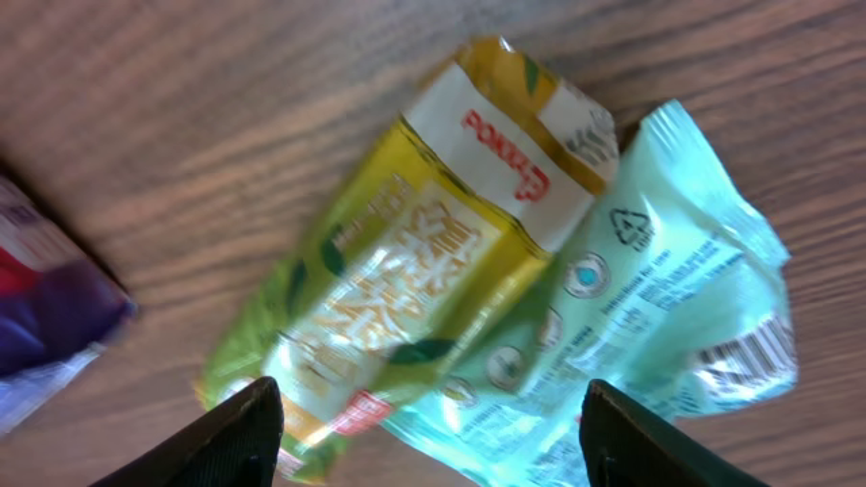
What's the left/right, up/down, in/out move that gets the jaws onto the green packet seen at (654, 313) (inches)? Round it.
right by 2 inches, up by 0 inches, forward by 1 inch
